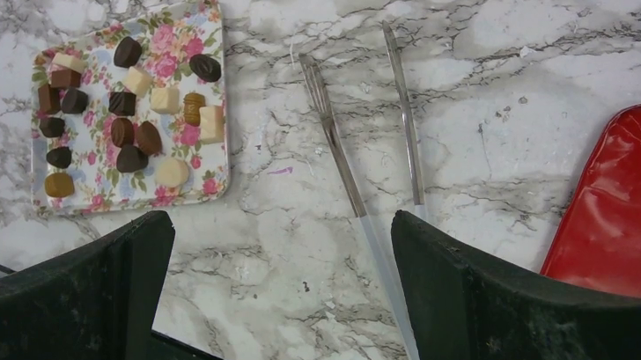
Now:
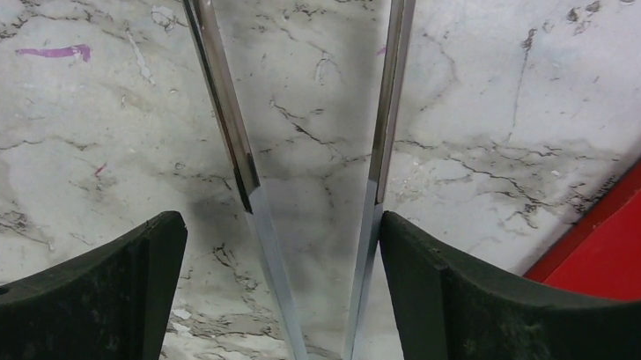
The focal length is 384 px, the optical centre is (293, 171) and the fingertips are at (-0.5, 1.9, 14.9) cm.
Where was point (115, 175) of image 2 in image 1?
[299, 222]
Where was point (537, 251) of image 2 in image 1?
[544, 247]
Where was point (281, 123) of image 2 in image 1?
[370, 187]
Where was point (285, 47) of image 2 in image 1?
[367, 154]
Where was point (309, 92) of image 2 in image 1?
[381, 171]
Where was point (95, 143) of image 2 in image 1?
[292, 207]
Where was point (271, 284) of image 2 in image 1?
[378, 281]
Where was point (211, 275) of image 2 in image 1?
[344, 276]
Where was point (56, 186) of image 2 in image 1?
[275, 230]
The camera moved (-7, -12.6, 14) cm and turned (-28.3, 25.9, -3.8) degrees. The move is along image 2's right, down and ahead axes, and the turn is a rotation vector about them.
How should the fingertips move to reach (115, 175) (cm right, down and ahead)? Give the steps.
In image 1: (299, 222)
Lens distortion: small
Without the rotation = (299, 222) rotated by (28.3, -25.9, 3.8) degrees = (107, 10)
Disparity in y = 10 − 175 = -165 px
Pixels from centre = 10 − 171 = -161 px
Depth = (focal length × move down − pixels from centre × move ahead) / disparity = (384 × (-12.6) − (-161) × 14) / (-165) = (-4838.4 − (-2254)) / (-165) = -2584.4 / (-165) = 15.7 cm
Right of the camera = (x − centre x) × depth / focal length = (115 − 293) × 15.7 / 384 = -7.3 cm
Down from the camera = (y − centre y) × depth / focal length = (175 − 171) × 15.7 / 384 = 0.2 cm
From the fingertips = (right, down, depth) − fingertips = (-7.3, 0.2, 15.7) − (-0.5, 1.9, 14.9) = (-6.8, -1.7, 0.8) cm
Is that point where the fingertips would close? no
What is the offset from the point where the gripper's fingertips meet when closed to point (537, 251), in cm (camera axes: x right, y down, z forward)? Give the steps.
In image 1: (544, 247)
Lens distortion: small
Without the rotation = (544, 247) rotated by (28.3, -25.9, 3.8) degrees = (343, 62)
Disparity in x = 343 − 537 = -194 px
Pixels from centre = 343 − 293 = 50 px
Depth = (focal length × move right − pixels from centre × move ahead) / disparity = (384 × (-7) − 50 × 14) / (-194) = (-2688 − 700) / (-194) = -3388 / (-194) = 17.5 cm
Right of the camera ≈ 11.3 cm
Down from the camera ≈ 3.7 cm
From the fingertips = (right, down, depth) − fingertips = (11.3, 3.7, 17.5) − (-0.5, 1.9, 14.9) = (11.8, 1.8, 2.6) cm
Is that point where the fingertips would close? no
